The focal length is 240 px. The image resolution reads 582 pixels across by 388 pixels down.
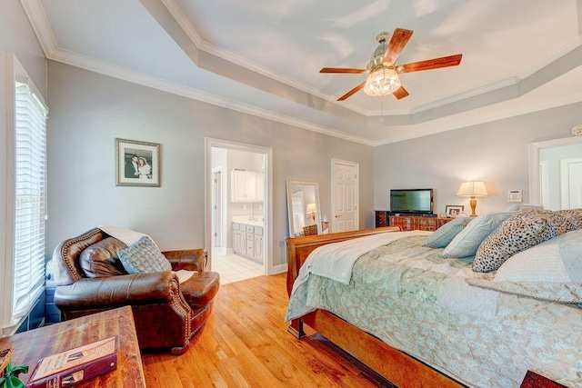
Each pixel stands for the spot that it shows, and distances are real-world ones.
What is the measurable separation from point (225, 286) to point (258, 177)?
280 cm

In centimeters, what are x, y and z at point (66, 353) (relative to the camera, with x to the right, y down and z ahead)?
(-84, 60, 90)

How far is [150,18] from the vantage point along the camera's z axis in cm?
189

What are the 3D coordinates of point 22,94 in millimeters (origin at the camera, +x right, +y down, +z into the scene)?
(-1788, -660, 1605)

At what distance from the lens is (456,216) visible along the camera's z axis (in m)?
4.28

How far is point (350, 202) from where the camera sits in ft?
17.2

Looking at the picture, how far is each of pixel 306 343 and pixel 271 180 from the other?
241 centimetres

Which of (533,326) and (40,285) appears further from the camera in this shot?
(40,285)

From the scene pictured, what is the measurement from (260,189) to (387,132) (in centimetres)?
303

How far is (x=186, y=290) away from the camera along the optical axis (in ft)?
6.75

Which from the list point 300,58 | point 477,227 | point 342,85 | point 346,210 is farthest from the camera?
point 346,210

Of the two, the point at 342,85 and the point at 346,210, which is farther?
the point at 346,210

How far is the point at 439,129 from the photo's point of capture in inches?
184

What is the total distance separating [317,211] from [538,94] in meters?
3.52

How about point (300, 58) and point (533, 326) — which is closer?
point (533, 326)

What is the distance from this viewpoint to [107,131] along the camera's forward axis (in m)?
2.59

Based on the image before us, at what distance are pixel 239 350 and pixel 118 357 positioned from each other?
4.06 feet

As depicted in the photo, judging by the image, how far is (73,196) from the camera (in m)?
2.40

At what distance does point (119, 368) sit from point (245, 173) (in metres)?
4.75

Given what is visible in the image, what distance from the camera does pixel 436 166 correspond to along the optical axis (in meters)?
4.73

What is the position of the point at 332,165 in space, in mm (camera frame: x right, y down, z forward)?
(826, -563, 4816)

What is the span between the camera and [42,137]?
208 cm

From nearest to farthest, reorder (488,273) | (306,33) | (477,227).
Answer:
(488,273) → (477,227) → (306,33)
